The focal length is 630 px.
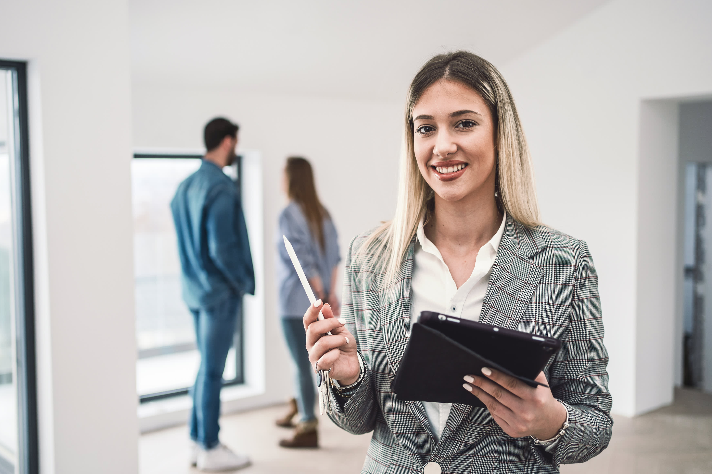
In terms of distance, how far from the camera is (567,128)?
15.8 feet

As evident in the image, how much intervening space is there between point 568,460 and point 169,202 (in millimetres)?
3846

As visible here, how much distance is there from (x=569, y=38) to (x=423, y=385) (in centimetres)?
438

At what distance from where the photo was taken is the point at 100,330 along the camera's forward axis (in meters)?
2.57

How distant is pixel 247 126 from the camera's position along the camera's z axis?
4.60m

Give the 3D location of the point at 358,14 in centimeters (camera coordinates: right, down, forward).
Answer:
(2, -137, 392)

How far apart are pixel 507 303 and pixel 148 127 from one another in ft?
11.4

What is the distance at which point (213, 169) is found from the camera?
11.3ft

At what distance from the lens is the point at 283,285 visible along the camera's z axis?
3.94m

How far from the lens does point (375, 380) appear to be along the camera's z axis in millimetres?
1279

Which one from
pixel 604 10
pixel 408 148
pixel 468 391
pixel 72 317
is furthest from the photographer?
pixel 604 10

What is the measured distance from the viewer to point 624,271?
14.9 ft

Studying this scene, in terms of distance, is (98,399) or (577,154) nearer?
(98,399)

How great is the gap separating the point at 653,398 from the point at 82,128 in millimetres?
4296

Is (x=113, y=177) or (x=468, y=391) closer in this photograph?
(x=468, y=391)

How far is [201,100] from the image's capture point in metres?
4.36

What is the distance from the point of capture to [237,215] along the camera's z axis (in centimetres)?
345

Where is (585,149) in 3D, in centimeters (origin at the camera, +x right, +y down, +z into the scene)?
(171, -65, 472)

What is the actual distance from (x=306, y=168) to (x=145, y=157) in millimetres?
1243

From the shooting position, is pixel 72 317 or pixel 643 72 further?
pixel 643 72

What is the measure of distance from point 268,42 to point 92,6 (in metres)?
1.59

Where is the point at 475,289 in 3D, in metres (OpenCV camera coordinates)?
(0.24, 0.11, 1.29)

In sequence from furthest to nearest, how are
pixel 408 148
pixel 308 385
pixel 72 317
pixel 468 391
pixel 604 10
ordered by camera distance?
pixel 604 10 > pixel 308 385 > pixel 72 317 > pixel 408 148 > pixel 468 391
